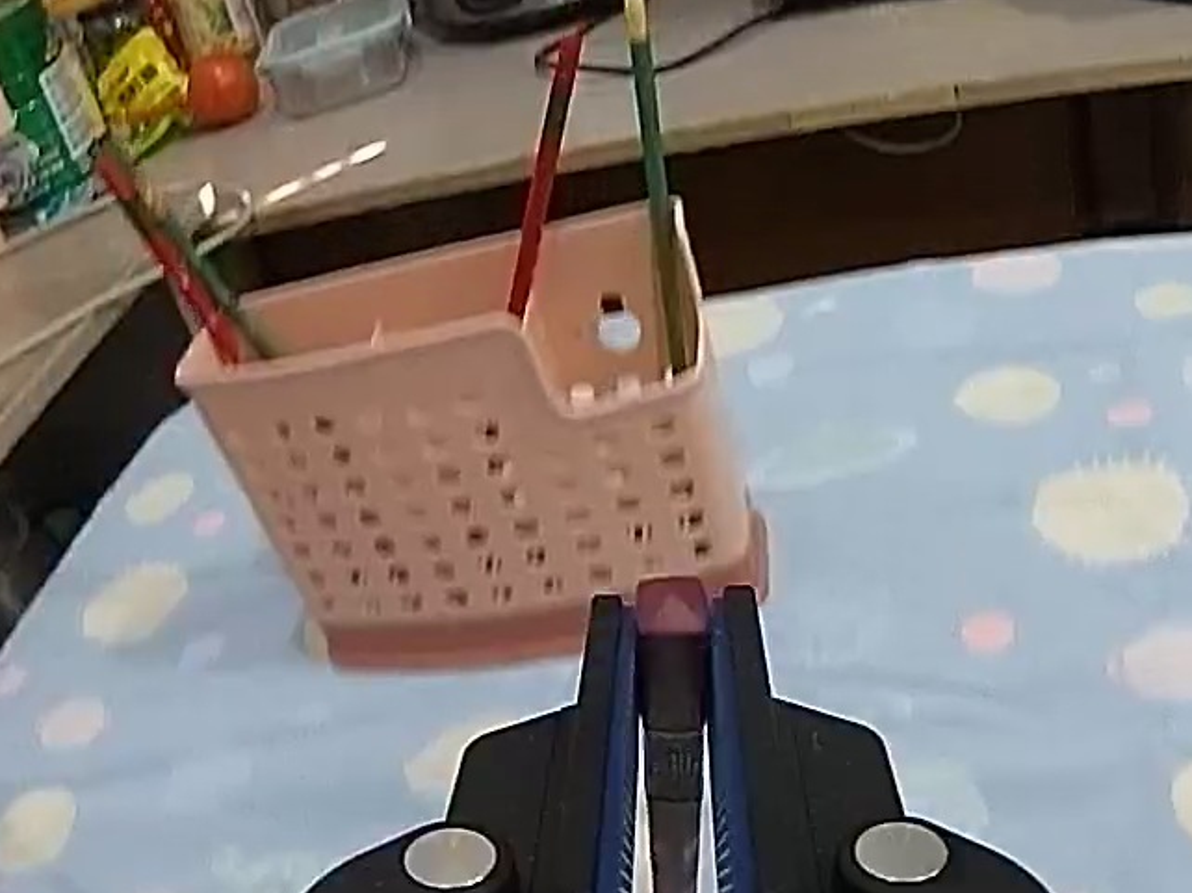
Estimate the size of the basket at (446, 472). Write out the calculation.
True size: about 16.0 cm
Edges: (410, 256), (531, 656)
Size in pixels = sqrt((531 - 410)^2 + (656 - 256)^2) = 418 px
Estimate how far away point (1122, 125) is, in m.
0.881
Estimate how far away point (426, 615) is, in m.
0.431
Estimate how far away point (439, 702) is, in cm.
42.3
